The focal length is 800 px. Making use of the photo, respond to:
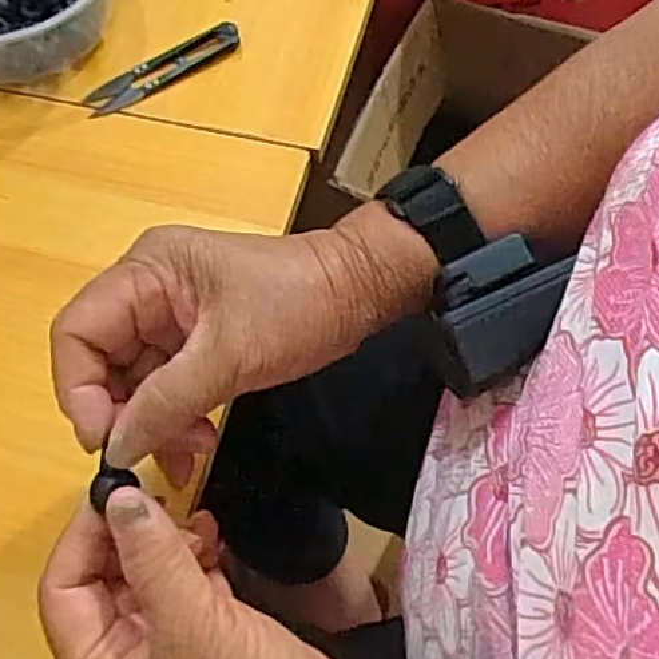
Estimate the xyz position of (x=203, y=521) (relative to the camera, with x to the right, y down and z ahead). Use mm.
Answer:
(-50, 76, 323)

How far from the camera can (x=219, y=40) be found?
18.96 inches

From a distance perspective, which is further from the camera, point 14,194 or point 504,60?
point 504,60

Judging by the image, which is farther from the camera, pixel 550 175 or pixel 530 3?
pixel 530 3

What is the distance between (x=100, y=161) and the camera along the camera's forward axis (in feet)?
1.486

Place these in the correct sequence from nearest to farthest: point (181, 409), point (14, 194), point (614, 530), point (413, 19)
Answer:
1. point (614, 530)
2. point (181, 409)
3. point (14, 194)
4. point (413, 19)

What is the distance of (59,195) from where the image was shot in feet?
1.453

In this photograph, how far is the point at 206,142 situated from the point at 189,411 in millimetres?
224

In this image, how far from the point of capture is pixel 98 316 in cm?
28.2

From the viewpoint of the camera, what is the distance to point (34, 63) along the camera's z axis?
1.539ft

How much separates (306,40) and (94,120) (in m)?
0.141

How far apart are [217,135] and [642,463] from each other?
33.0 cm

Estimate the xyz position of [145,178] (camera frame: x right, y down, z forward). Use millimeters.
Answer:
(-104, -86, 448)

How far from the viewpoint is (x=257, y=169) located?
452 mm

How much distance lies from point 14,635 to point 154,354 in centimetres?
14.0

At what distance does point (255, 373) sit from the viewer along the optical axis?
0.282 m

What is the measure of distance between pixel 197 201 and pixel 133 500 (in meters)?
0.207

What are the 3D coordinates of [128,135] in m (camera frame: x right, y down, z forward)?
(-0.117, -0.113, 0.461)

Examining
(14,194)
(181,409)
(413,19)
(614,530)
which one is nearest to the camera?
(614,530)

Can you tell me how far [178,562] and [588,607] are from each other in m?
0.136

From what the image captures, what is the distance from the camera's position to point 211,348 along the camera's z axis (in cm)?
27.9

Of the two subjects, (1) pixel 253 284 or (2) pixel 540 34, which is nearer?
(1) pixel 253 284

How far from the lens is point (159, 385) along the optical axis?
279 millimetres
